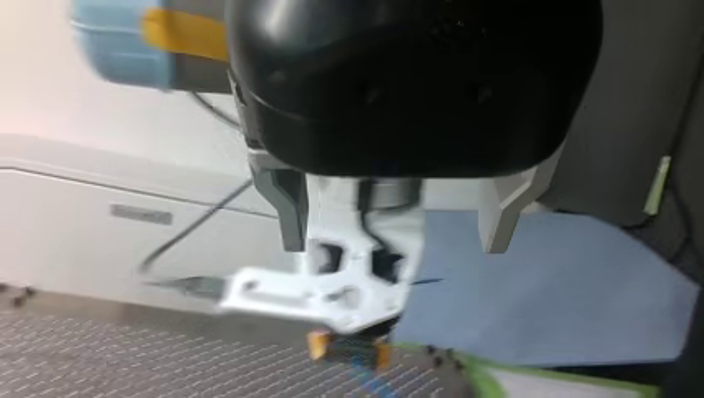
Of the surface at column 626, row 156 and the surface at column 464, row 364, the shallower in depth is the surface at column 464, row 364.
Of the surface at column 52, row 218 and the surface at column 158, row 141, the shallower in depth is the surface at column 52, row 218.
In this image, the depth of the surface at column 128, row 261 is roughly 1.058 m.
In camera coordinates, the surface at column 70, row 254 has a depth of 1.039 m.
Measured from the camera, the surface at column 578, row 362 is 0.739 m away.
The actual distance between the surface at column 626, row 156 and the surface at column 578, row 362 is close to 0.583 m.
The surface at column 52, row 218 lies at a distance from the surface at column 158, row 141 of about 0.279 m.
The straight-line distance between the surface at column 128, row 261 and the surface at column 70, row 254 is 0.113 m.
